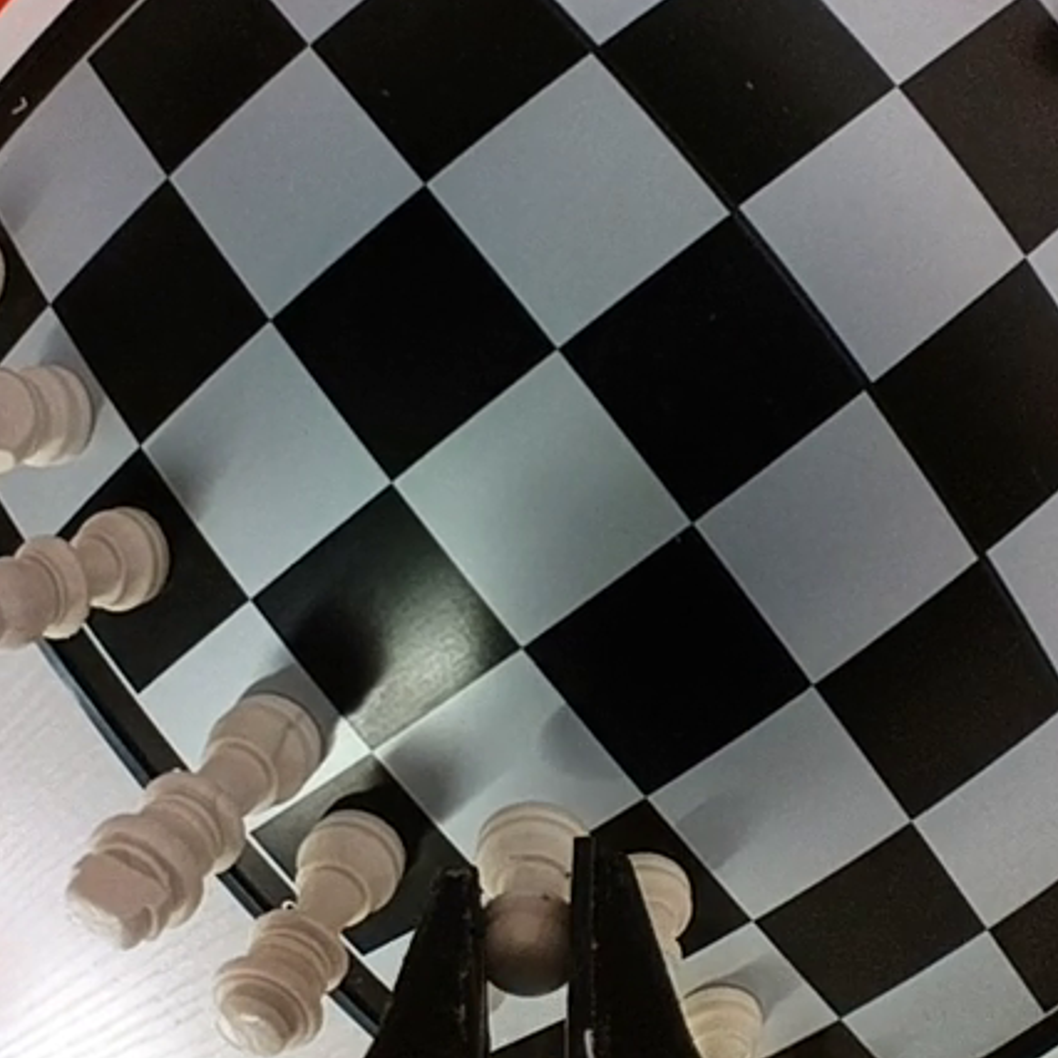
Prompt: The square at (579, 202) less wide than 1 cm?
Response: No.

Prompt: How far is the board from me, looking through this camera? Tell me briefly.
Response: Roughly 11.9 cm.

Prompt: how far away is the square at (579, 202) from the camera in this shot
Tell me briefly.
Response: About 11.8 cm.

